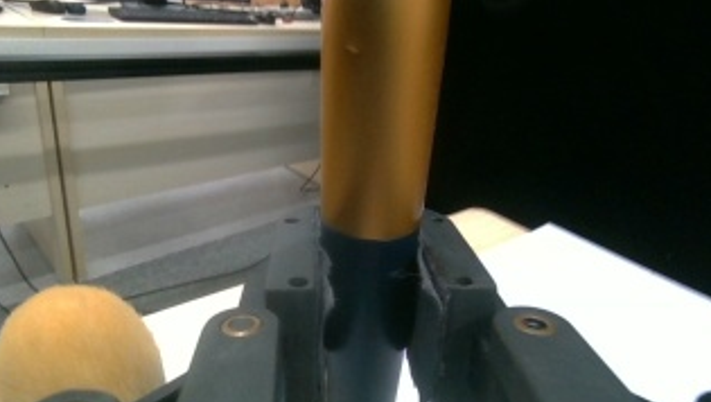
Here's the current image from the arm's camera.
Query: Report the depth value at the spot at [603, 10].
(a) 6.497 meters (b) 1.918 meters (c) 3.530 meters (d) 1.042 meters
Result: (d) 1.042 meters
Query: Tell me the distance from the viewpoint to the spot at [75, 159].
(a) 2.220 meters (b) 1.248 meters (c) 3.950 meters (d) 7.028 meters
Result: (b) 1.248 meters
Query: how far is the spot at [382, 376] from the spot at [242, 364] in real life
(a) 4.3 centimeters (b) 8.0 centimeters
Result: (a) 4.3 centimeters
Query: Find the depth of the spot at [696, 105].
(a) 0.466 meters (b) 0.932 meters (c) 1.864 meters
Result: (b) 0.932 meters
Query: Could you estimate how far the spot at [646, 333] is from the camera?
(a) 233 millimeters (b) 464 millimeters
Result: (b) 464 millimeters
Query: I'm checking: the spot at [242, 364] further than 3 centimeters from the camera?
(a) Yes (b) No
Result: (a) Yes
